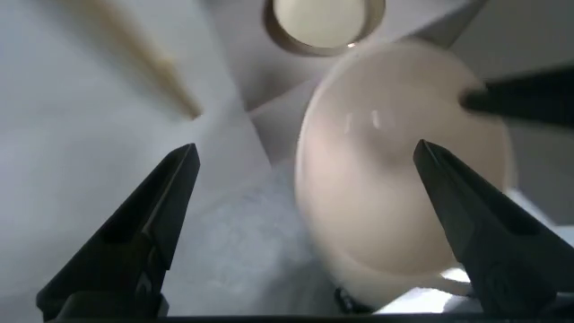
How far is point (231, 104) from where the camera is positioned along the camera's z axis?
294 mm

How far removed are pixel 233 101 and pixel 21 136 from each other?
164 mm

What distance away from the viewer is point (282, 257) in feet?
2.329

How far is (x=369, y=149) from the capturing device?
0.170m

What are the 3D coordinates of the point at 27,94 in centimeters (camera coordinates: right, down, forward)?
(-15.0, -4.1, 16.7)

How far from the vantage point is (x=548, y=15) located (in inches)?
13.40

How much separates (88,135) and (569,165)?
2.031ft

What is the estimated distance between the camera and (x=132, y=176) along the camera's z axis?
1.009 ft

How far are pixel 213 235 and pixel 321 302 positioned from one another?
1.001ft

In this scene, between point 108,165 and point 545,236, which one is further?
point 108,165

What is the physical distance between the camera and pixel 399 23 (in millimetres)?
381

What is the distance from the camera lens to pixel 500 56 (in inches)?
16.42

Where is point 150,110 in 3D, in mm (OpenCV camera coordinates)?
(-111, -45, 238)

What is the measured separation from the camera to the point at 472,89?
0.154 meters

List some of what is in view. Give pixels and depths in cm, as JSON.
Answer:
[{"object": "bowl", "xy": [404, 180], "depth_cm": 17.6}, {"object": "plate", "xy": [327, 18], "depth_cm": 38.3}]

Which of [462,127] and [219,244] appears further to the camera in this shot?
[219,244]
